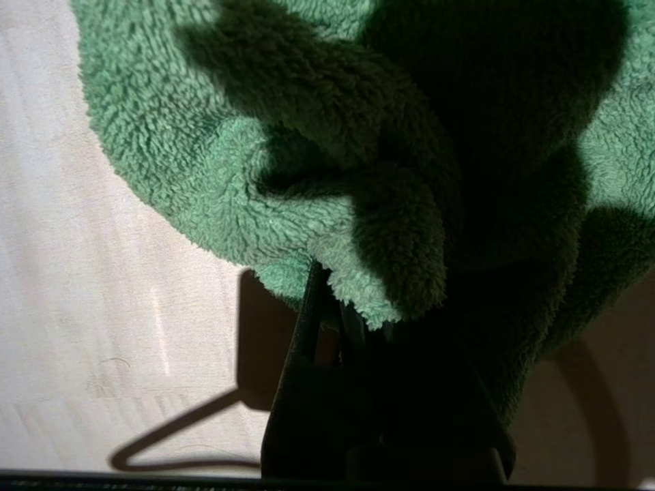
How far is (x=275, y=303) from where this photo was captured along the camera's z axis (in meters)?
0.14

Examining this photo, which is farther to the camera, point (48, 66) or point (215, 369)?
point (215, 369)

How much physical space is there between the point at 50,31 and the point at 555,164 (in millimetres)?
137

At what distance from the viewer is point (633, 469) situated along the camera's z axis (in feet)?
0.43

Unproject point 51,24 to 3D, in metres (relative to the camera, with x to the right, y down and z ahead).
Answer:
(-0.075, -0.060, 0.119)

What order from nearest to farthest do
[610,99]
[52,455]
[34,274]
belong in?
[610,99] < [34,274] < [52,455]

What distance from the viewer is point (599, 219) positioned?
4.31 inches

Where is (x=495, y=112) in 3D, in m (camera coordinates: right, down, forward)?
(0.039, -0.031, 0.103)

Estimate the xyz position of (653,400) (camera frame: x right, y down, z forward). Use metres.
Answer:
(0.092, 0.044, 0.123)

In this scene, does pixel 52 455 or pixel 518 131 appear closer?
pixel 518 131

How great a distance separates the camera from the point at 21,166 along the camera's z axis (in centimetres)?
13.4

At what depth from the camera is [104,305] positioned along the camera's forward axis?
144mm

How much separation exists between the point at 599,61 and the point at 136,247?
130 millimetres

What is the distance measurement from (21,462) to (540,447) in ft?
0.66

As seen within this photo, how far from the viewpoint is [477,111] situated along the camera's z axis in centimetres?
10.5

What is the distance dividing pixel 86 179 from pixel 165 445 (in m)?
0.10

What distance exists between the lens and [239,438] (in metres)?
0.16

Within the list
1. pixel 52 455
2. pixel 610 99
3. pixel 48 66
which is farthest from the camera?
pixel 52 455

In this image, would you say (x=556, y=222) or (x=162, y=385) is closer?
(x=556, y=222)

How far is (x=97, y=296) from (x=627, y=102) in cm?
15.7

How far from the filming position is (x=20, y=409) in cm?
16.6

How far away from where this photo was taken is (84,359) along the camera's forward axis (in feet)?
0.50
